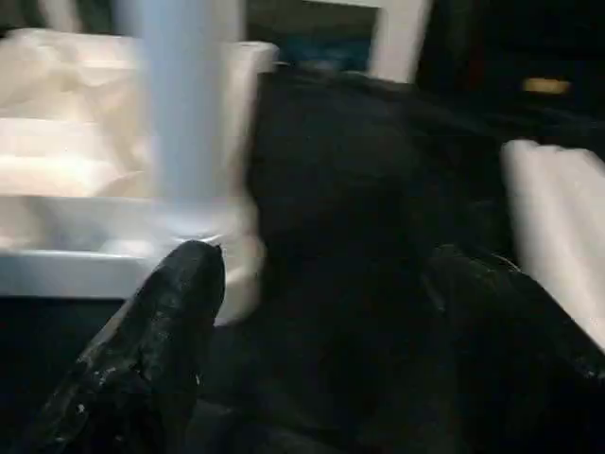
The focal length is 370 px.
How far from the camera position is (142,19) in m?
0.139

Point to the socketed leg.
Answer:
(184,113)
